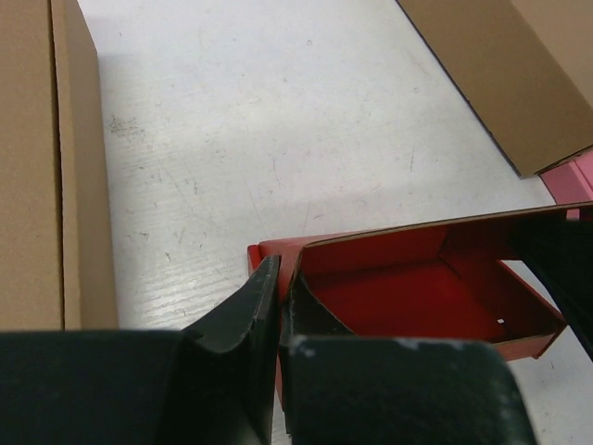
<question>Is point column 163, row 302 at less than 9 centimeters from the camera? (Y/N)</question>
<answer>N</answer>
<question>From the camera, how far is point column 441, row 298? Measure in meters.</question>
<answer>roughly 0.217 meters</answer>
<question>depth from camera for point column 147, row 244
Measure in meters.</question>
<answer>roughly 0.199 meters</answer>
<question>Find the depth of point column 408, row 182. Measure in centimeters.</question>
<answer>roughly 24.7 centimeters</answer>
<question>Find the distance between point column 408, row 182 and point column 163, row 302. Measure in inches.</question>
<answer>roughly 6.7 inches</answer>
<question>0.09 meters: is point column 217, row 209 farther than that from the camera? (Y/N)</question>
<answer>Y</answer>
